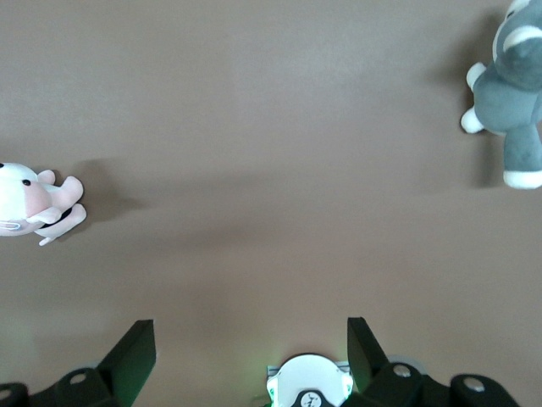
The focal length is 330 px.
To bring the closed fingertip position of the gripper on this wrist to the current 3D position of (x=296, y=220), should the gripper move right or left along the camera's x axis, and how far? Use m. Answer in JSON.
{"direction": "right", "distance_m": 0.056}

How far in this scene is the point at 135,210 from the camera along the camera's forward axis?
0.638 metres

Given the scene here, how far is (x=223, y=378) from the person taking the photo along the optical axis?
738mm

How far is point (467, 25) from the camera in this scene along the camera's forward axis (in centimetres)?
52.9

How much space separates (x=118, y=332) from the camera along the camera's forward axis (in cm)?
71.6

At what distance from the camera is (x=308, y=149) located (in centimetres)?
59.4

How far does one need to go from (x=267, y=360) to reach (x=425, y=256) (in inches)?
15.87

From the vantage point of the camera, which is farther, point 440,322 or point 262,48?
point 440,322

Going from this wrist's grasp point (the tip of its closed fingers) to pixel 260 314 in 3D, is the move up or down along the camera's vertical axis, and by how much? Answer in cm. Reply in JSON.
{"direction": "down", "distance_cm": 17.0}

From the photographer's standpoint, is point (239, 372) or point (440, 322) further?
point (239, 372)

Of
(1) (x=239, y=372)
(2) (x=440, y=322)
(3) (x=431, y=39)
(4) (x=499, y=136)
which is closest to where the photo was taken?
(3) (x=431, y=39)

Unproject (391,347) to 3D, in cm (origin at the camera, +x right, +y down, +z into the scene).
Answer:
(25.4, 30.4, 69.7)

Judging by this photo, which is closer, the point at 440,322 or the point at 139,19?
the point at 139,19

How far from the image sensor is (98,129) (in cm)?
59.9

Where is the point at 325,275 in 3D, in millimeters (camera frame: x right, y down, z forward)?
(106, 143, 659)

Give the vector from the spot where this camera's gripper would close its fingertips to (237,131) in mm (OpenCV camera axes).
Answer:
(-53, -193, 426)

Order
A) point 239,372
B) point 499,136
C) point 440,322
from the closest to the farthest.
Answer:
point 499,136, point 440,322, point 239,372

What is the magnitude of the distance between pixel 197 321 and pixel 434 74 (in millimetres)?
658

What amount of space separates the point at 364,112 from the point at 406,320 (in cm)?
43.3

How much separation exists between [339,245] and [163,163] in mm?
370

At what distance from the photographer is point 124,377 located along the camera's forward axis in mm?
119

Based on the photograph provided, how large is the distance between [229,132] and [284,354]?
19.00 inches

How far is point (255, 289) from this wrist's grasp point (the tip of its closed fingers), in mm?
522

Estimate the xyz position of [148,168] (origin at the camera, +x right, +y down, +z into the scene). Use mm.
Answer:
(-234, -69, 615)

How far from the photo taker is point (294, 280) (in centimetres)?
66.4

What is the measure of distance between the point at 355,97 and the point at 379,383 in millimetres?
537

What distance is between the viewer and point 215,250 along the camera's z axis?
2.145ft
